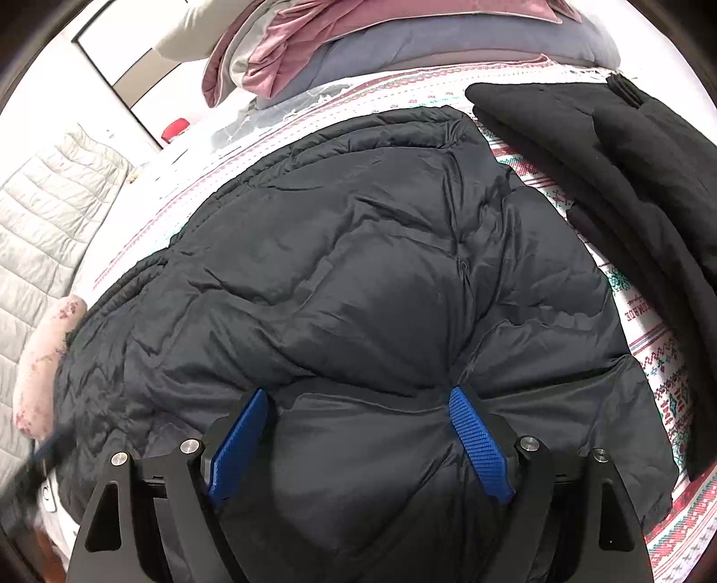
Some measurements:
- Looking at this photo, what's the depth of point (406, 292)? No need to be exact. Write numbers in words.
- One hundred four millimetres
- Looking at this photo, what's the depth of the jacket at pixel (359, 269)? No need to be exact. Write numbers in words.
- One hundred nine millimetres
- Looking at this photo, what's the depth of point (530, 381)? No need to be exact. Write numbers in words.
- Ninety-two millimetres
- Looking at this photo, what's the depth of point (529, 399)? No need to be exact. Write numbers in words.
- Ninety millimetres
